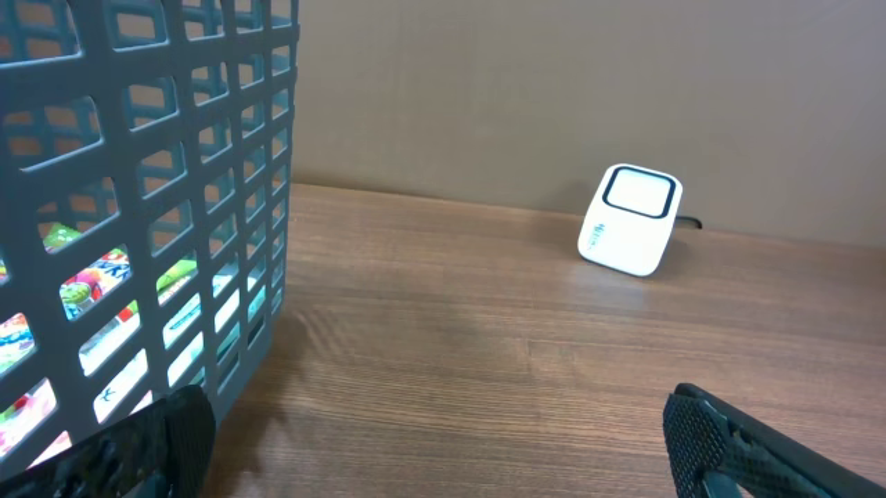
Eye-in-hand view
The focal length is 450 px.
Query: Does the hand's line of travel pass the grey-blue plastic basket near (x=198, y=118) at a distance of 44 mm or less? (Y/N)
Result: N.
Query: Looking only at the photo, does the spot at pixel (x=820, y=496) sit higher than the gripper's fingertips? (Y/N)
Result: N.
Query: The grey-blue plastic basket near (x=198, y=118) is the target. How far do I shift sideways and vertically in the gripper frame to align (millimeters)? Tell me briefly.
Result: It's 92 mm left and 43 mm up.
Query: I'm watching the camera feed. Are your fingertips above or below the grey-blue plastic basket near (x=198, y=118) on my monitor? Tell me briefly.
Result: In the photo, the fingertips are below the grey-blue plastic basket near (x=198, y=118).
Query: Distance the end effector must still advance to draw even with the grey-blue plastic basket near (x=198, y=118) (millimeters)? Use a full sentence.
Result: Ignoring sideways offset, the grey-blue plastic basket near (x=198, y=118) is ahead of the fingertips along the tool axis by 103 mm.
